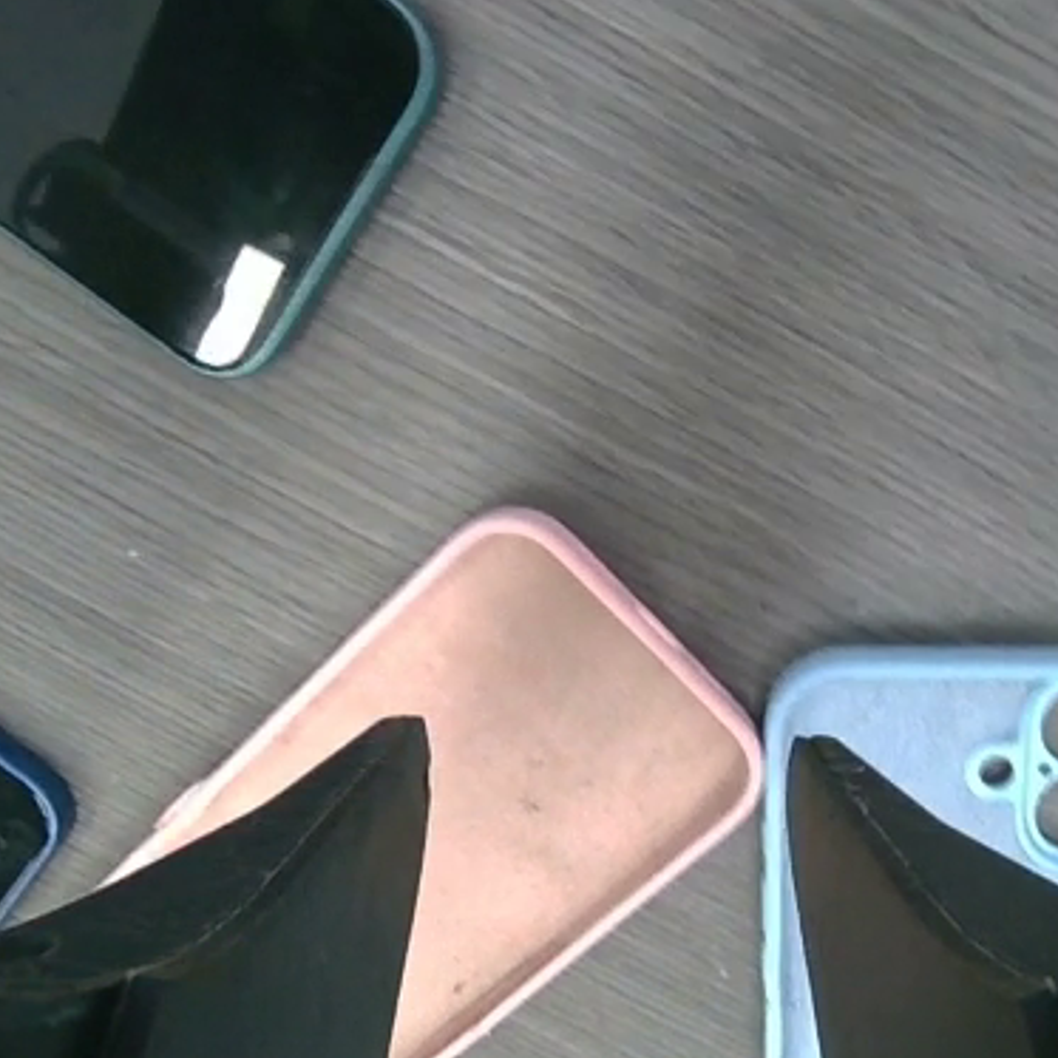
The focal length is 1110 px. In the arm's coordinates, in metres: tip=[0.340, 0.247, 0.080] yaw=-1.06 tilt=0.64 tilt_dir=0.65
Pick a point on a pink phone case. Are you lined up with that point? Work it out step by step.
Pink phone case: at (597, 764)
Where the gripper would land if it went straight down: (637, 646)
Offset right in the image: about -0.008 m
Offset up in the image: about -0.025 m
Image right, in the arm's axes = (cos(yaw), sin(yaw)) = (cos(-1.06), sin(-1.06)) = (0.489, -0.872)
Image up, in the arm's axes = (-sin(yaw), cos(yaw)) = (0.872, 0.489)
Move = offset right * image right + offset up * image up = -0.008 * (0.489, -0.872) + (-0.025) * (0.872, 0.489) = (-0.026, -0.005) m
Target = tip + move = (0.340, 0.247) + (-0.026, -0.005) = (0.314, 0.242) m
Distance to move = sqrt((-0.026)^2 + (-0.005)^2) = 0.026 m
Lined up (within 0.02 m)? 0.026 >= 0.02, so no
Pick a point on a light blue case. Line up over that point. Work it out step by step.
Light blue case: at (943, 721)
Where the gripper would land if it went straight down: (637, 646)
Offset right in the image: about 0.057 m
Offset up in the image: about -0.013 m
Image right, in the arm's axes = (cos(yaw), sin(yaw)) = (cos(-1.06), sin(-1.06)) = (0.489, -0.872)
Image up, in the arm's axes = (-sin(yaw), cos(yaw)) = (0.872, 0.489)
Move = offset right * image right + offset up * image up = 0.057 * (0.489, -0.872) + (-0.013) * (0.872, 0.489) = (0.017, -0.056) m
Target = tip + move = (0.340, 0.247) + (0.017, -0.056) = (0.357, 0.191) m
Distance to move = sqrt(0.017^2 + (-0.056)^2) = 0.059 m
Lined up before moving (within 0.02 m)? 0.059 >= 0.02, so no
